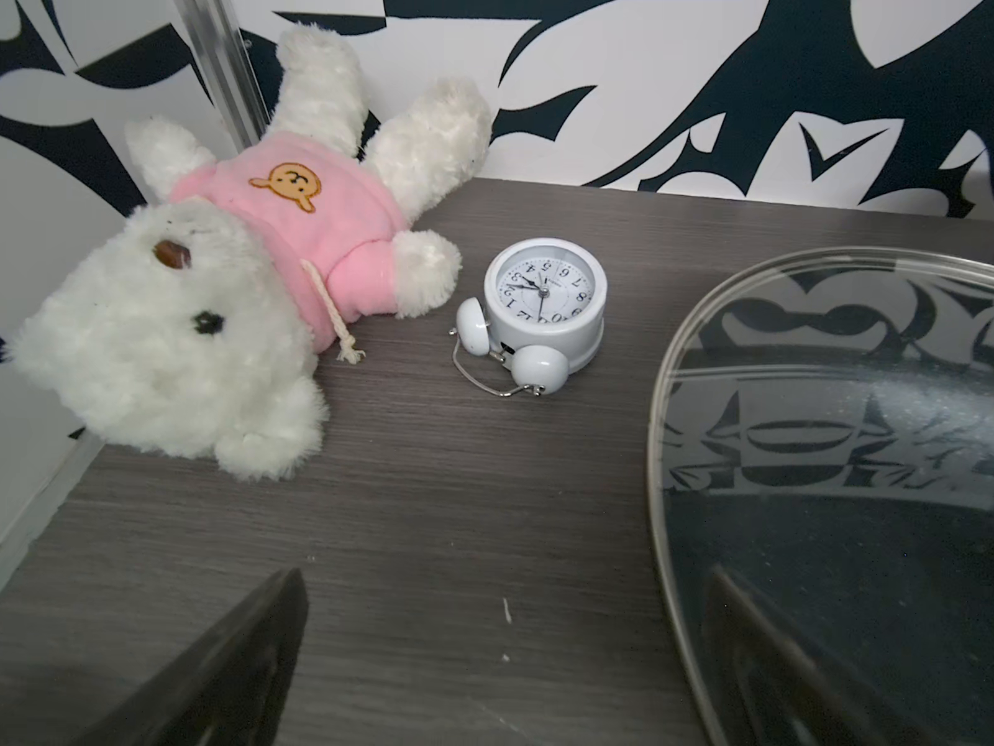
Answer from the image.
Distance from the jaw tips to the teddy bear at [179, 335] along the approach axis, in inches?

Something like 4.4 inches.

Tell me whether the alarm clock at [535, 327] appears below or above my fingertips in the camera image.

The alarm clock at [535, 327] appears above the fingertips in the camera image.

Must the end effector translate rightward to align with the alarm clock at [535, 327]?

Yes.

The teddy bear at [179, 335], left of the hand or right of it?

It's left for the teddy bear at [179, 335].

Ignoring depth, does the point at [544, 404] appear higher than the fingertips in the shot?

Yes.

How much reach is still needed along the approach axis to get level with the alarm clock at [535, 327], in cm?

16.6 centimetres forward.

